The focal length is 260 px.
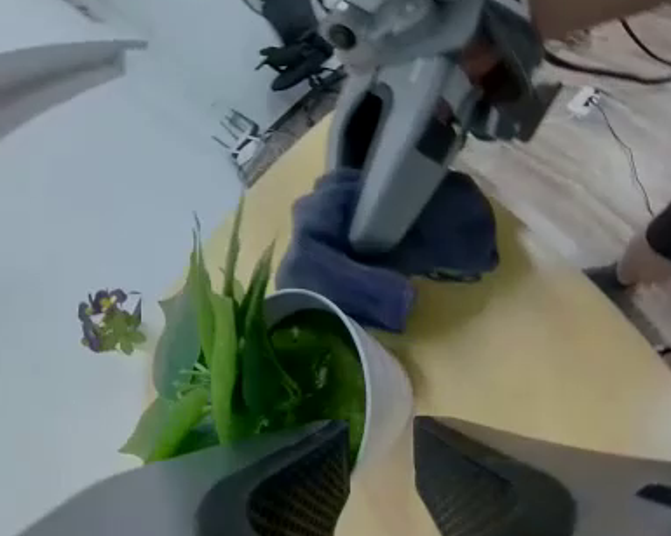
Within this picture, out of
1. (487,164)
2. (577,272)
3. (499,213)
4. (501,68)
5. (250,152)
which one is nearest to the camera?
(501,68)

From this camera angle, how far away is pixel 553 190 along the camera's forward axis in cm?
83.1

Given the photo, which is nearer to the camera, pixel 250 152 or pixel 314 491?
pixel 314 491

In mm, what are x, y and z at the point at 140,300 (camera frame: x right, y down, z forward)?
(-329, 47, 401)

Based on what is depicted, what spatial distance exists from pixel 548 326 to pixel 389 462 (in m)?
0.146

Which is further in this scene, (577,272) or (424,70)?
(577,272)

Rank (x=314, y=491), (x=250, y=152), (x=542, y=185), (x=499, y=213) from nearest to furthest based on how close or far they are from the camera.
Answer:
(x=314, y=491), (x=499, y=213), (x=542, y=185), (x=250, y=152)

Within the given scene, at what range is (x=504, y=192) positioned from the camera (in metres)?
0.948

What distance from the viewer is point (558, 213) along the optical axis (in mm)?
789

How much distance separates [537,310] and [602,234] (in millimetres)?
981

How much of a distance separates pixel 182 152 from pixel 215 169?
0.245 metres

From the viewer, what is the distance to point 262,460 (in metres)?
0.066

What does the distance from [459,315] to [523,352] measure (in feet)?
0.169

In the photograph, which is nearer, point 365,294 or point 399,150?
point 399,150

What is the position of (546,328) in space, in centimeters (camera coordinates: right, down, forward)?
(13.5, 3.7, 13.3)

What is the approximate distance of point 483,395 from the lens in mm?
141

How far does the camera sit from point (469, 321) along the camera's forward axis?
0.544 feet

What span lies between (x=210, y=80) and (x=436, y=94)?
2.934 m

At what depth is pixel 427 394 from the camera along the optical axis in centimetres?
16.2

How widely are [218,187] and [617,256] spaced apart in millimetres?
1878

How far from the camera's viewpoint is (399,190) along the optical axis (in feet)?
0.375

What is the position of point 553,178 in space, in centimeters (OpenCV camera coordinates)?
(88.3, -40.0, 84.7)

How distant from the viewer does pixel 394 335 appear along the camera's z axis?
0.637 ft
